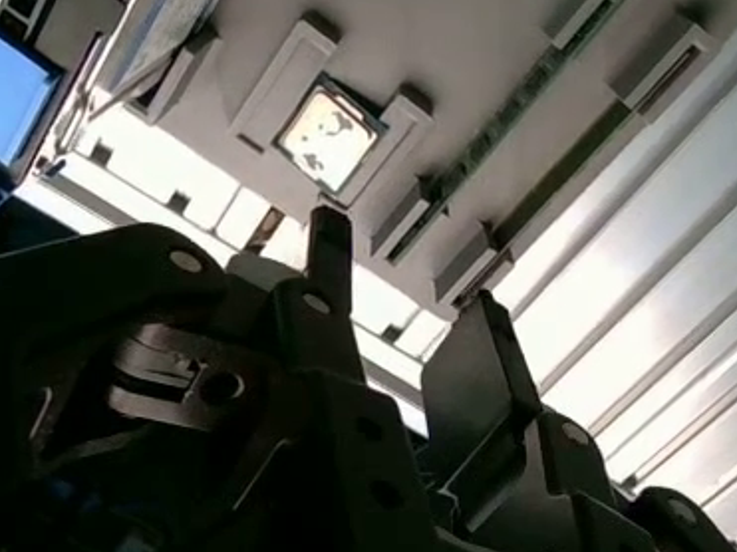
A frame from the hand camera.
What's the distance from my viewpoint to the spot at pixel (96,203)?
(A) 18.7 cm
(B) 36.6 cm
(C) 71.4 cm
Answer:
B
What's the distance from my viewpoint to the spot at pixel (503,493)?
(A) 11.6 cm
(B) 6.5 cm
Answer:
A
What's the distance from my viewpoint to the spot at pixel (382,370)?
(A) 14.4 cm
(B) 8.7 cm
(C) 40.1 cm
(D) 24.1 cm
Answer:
C
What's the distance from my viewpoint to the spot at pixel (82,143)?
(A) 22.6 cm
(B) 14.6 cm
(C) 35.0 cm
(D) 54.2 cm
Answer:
C
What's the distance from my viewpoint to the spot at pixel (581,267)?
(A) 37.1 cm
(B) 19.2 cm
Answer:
A
